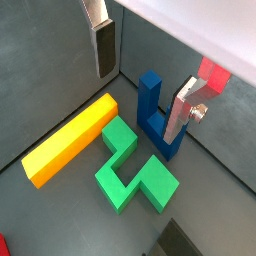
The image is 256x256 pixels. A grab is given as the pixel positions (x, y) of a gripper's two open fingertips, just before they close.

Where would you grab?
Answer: [[101, 203], [122, 179]]

